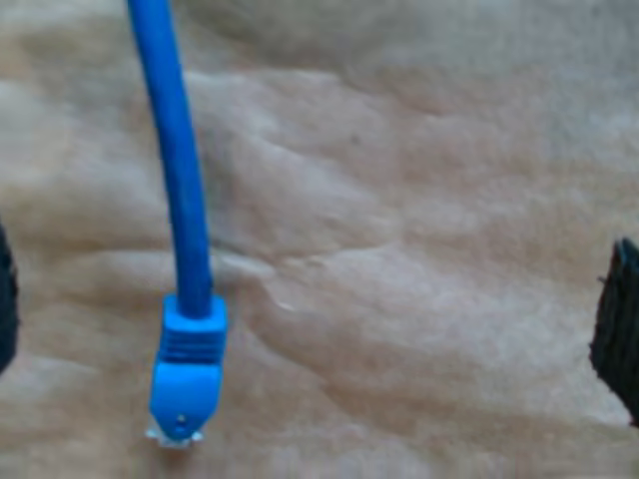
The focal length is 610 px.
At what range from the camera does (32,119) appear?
0.117 meters

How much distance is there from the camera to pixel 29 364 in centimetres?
13.0

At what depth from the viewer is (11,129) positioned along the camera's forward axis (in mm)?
117

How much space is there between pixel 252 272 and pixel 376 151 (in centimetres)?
3.6

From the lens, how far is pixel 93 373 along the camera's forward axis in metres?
0.132

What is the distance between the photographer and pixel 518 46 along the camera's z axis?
11.6cm

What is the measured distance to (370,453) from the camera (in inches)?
5.35

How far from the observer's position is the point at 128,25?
0.374 feet

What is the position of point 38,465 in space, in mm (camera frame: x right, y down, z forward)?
(-65, 51, 137)

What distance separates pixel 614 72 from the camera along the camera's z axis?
0.118m

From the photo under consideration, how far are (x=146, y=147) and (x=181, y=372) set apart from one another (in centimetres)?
4.5

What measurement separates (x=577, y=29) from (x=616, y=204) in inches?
1.42

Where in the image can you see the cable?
(180, 199)

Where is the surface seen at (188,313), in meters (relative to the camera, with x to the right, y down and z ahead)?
(-0.027, 0.015, 0.119)

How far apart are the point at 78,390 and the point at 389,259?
7.3 centimetres
